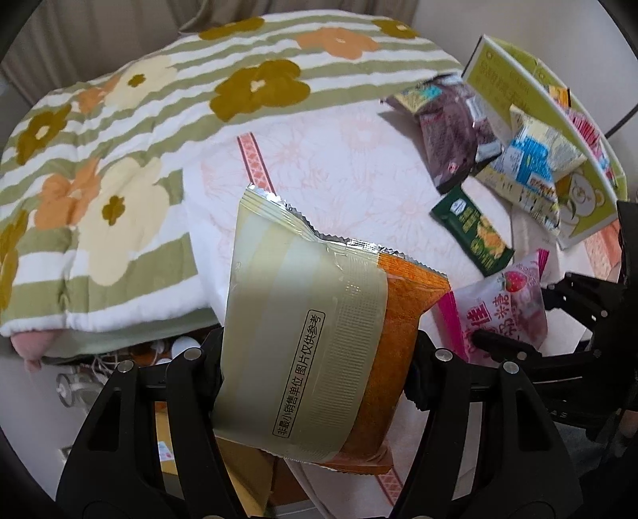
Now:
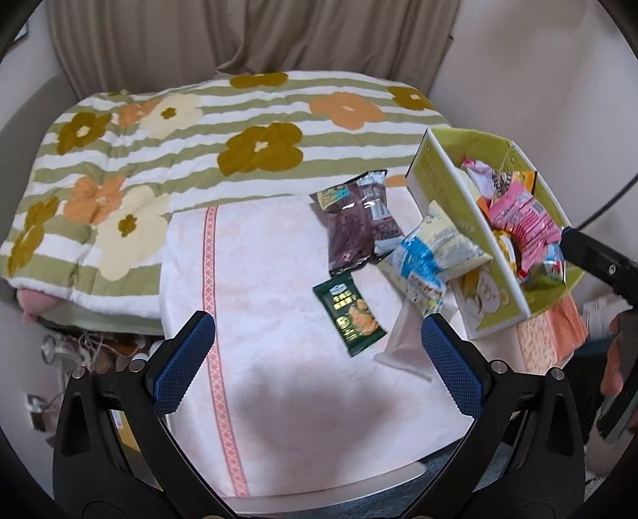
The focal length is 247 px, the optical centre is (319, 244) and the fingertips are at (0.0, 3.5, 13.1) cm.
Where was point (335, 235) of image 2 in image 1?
[441, 139]
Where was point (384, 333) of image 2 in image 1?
[512, 252]
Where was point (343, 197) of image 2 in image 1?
[436, 96]
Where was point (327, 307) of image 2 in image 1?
[454, 231]
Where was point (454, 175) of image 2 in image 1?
[529, 79]
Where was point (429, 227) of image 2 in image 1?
[535, 127]
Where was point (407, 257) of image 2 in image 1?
[525, 158]
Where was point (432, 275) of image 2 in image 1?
[551, 177]
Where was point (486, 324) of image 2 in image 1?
[580, 228]
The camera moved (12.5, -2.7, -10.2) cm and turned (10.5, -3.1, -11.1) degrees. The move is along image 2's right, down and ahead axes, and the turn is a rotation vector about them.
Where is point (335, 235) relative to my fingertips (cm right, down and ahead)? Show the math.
Same point in image 1: (441, 139)
Lens distortion: too large to triangulate
Depth ≈ 31.7 cm
Right of the camera = (x - centre x) * depth / focal length = (335 - 319) * 31.7 / 247 = 2.1 cm
Down from the camera = (y - centre y) * depth / focal length = (235 - 244) * 31.7 / 247 = -1.2 cm
From the fingertips = (right, down, depth) - fingertips = (2.1, -1.2, 31.7) - (0.0, 3.5, 13.1) = (2.1, -4.7, 18.6) cm
Between the fingers? no
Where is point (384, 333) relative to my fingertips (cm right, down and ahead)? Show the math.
Same point in image 1: (512, 252)
Lens distortion: too large to triangulate
Depth ≈ 28.5 cm
Right of the camera ≈ 8.1 cm
Down from the camera ≈ 11.0 cm
From the fingertips = (right, down, depth) - fingertips = (8.1, 11.0, 28.5) - (0.0, 3.5, 13.1) = (8.1, 7.5, 15.4) cm
Between the fingers? no
